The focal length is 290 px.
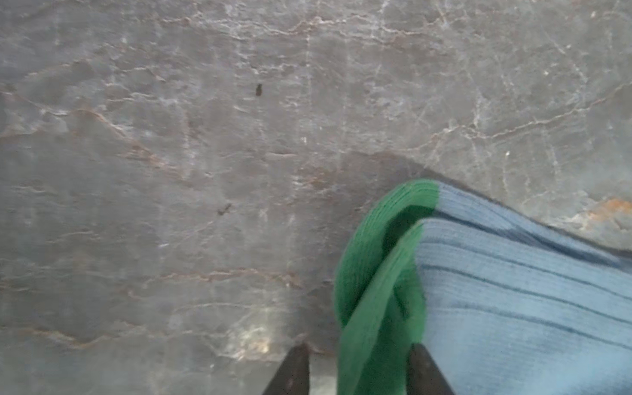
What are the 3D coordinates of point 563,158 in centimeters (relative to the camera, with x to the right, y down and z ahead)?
(11.2, -1.6, 11.8)

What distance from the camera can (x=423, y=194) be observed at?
0.11m

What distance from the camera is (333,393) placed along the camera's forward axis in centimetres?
12.4

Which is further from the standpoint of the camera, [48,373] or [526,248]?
[48,373]

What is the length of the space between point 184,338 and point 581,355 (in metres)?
0.17

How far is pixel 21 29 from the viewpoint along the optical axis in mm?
139

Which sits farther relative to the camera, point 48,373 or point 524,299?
point 48,373

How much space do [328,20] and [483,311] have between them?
0.14 meters

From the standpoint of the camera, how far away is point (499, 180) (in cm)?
12.0

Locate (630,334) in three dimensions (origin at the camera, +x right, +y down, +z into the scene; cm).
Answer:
(13.7, 5.6, 10.9)

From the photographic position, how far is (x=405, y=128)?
124 millimetres

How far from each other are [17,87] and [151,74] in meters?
0.06

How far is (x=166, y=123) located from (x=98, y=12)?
5.3 centimetres

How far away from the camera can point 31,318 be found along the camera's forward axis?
13.6 cm

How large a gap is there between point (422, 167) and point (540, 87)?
64 mm

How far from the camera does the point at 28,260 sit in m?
0.14

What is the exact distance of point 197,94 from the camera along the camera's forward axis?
132mm

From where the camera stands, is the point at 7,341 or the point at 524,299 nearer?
the point at 524,299

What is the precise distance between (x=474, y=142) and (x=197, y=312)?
139 millimetres

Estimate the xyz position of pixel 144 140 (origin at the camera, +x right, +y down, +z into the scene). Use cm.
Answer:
(-7.2, -2.3, 13.4)

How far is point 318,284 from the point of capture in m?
0.13
